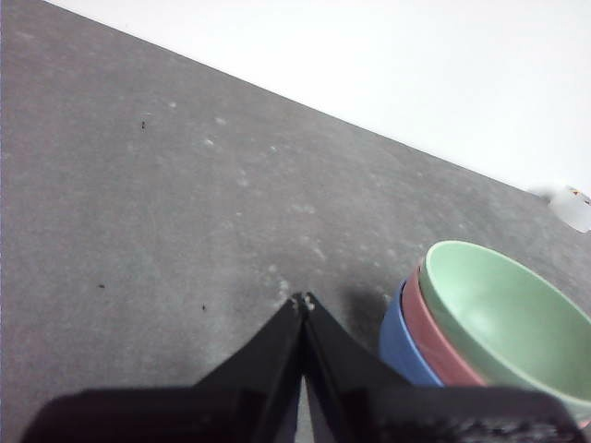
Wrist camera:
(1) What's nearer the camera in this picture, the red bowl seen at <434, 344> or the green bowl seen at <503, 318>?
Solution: red bowl
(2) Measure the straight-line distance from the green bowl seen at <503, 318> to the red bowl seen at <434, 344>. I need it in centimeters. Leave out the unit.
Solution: 14.2
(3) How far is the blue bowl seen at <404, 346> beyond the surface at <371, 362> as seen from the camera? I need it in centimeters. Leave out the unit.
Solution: 20.6
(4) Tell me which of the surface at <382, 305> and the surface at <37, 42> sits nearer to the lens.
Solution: surface at <382, 305>
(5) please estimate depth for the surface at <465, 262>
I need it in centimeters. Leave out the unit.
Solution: 36.3
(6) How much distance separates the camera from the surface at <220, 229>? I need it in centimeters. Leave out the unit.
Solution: 40.9
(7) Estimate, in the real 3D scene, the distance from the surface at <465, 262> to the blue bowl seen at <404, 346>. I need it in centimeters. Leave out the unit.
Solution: 11.2
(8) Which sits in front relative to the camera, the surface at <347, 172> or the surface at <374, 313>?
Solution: surface at <374, 313>
